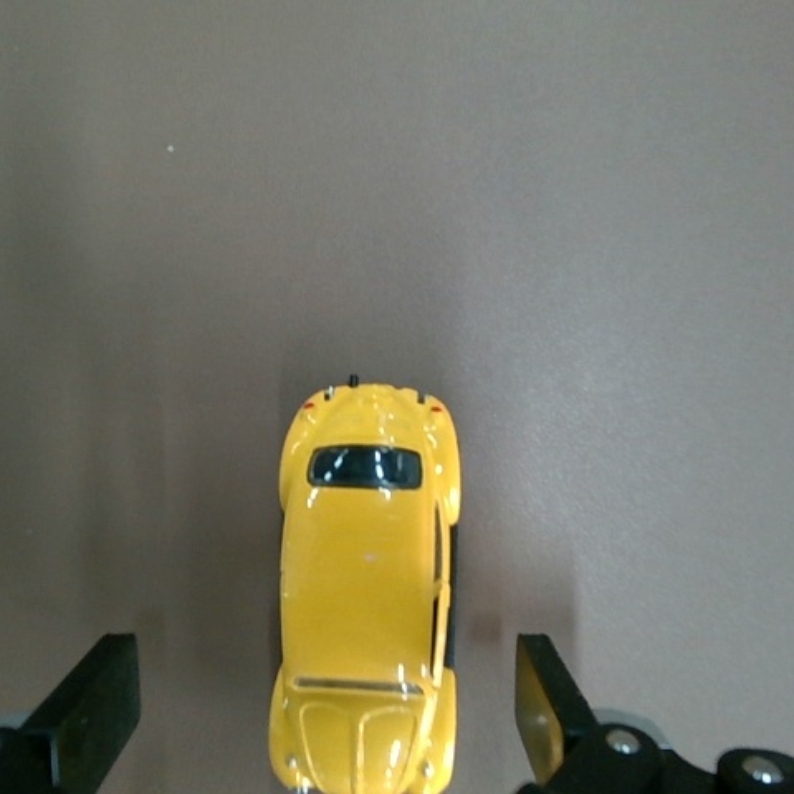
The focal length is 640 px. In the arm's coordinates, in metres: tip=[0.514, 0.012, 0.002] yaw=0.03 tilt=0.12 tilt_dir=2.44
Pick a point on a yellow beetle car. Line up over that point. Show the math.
Yellow beetle car: pixel (361, 720)
Spot straight below the gripper: (328, 646)
Offset right in the picture ≈ 0.010 m
Offset up in the picture ≈ -0.008 m
Picture right, in the arm's axes = (cos(yaw), sin(yaw)) = (cos(0.03), sin(0.03)) = (1.000, 0.030)
Picture up, in the arm's axes = (-sin(yaw), cos(yaw)) = (-0.030, 1.000)
Move = offset right × picture right + offset up × picture up = 0.010 × (1.000, 0.030) + (-0.008) × (-0.030, 1.000) = (0.010, -0.008) m
Goal = tip + move = (0.514, 0.012) + (0.010, -0.008) = (0.524, 0.004) m
Distance to move = √(0.010² + (-0.008)²) = 0.013 m
Lined up to begin with (within 0.02 m)? 0.013 < 0.02, so yes
